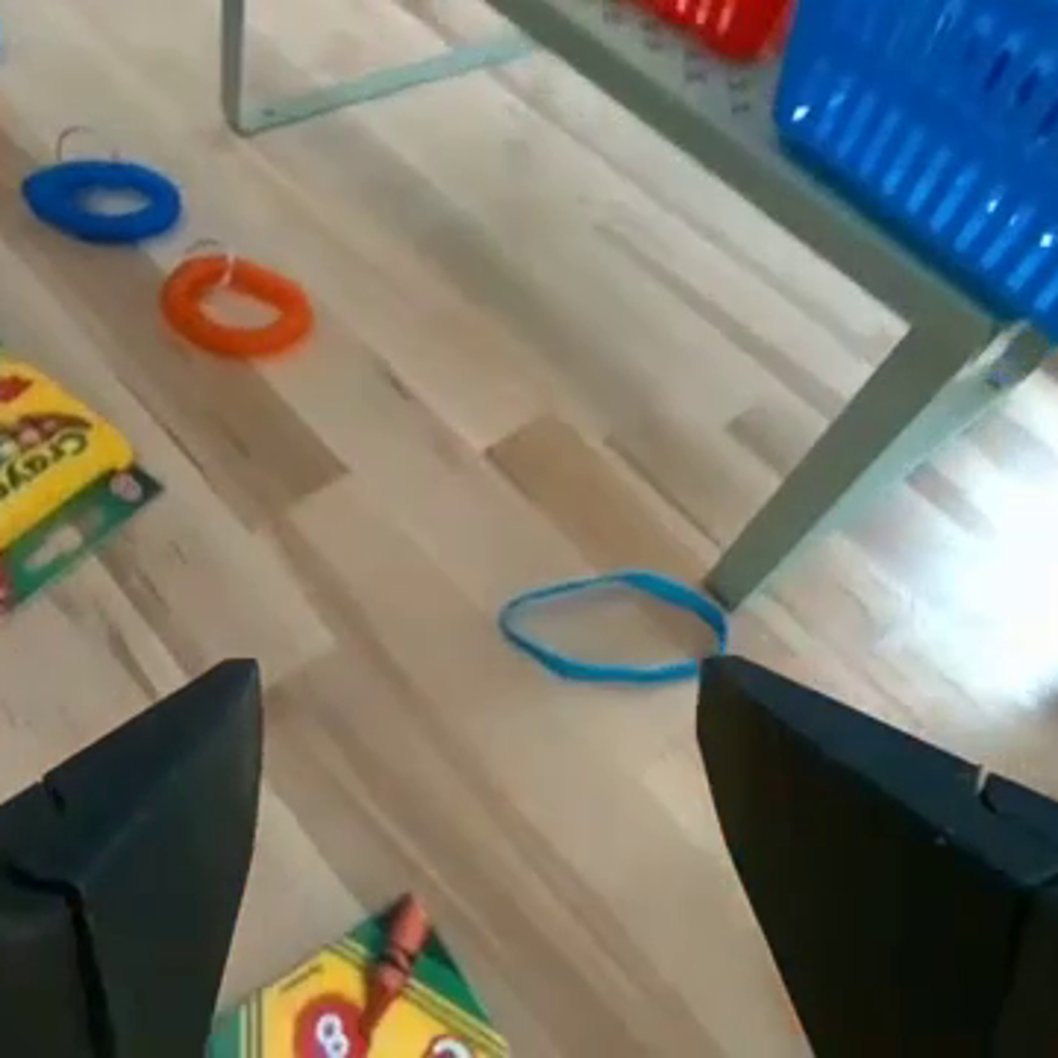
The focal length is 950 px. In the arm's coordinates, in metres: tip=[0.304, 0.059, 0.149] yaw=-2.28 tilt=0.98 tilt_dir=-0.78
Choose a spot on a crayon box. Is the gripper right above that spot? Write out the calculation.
Crayon box: pixel (365, 997)
Where the gripper would land: (383, 960)
Gap right in the image: about -0.003 m
Gap up in the image: about -0.008 m
Image right, in the arm's axes = (cos(yaw), sin(yaw)) = (cos(-2.28), sin(-2.28)) = (-0.651, -0.759)
Image up, in the arm's axes = (-sin(yaw), cos(yaw)) = (0.759, -0.651)
Move = gap right * image right + gap up * image up = -0.003 * (-0.651, -0.759) + (-0.008) * (0.759, -0.651) = (-0.004, 0.007) m
New position = tip + move = (0.304, 0.059) + (-0.004, 0.007) = (0.300, 0.066) m
Distance to move = sqrt((-0.004)^2 + 0.007^2) = 0.008 m
Lined up (within 0.02 m)? 0.008 < 0.02, so yes
